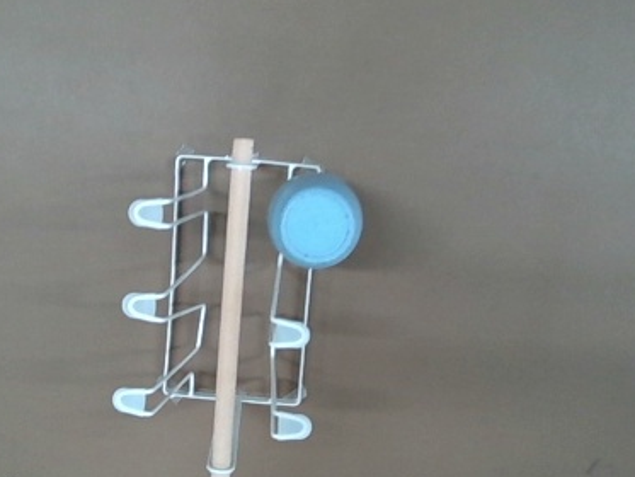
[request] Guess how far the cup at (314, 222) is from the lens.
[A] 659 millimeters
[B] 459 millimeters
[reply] [B] 459 millimeters
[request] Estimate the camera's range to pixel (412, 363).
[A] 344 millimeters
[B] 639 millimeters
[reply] [B] 639 millimeters
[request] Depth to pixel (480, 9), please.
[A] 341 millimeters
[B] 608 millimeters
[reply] [B] 608 millimeters
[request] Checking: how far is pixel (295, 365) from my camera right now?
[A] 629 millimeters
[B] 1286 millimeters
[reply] [A] 629 millimeters
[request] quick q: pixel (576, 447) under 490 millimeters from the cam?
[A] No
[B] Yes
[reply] [A] No
